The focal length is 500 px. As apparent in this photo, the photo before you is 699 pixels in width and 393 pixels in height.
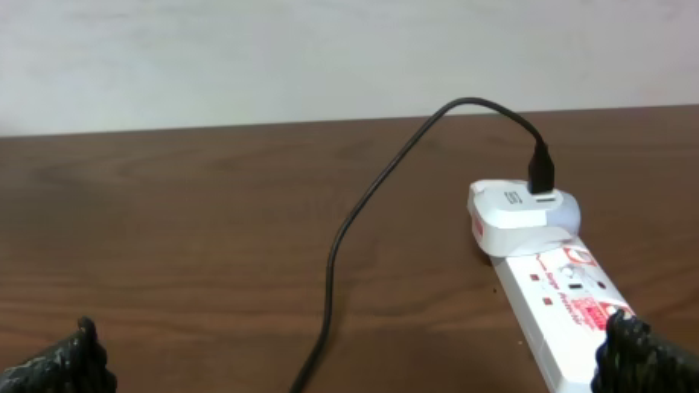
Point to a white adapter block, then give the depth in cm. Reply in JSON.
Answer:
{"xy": [526, 212], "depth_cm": 32.6}

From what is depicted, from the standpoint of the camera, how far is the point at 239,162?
530 mm

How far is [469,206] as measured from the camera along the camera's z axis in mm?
371

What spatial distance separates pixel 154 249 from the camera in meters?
0.403

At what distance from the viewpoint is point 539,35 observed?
56.9 centimetres

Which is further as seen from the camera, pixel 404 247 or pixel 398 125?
pixel 398 125

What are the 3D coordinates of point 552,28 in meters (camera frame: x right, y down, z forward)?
(0.231, -0.192, 0.565)

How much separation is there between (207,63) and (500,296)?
42.0 cm

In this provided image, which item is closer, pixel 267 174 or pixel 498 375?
pixel 498 375

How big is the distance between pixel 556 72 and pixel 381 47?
213 mm

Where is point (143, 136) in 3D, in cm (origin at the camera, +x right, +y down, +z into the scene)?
(-25.2, -7.4, 60.1)

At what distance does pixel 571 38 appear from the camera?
0.571 m

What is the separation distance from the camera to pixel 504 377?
0.926ft

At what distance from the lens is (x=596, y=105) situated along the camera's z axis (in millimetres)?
615

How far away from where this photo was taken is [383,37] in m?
0.564

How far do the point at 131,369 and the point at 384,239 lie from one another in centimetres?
20.3

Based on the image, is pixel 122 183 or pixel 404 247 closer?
pixel 404 247

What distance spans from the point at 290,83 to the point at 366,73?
9.1cm
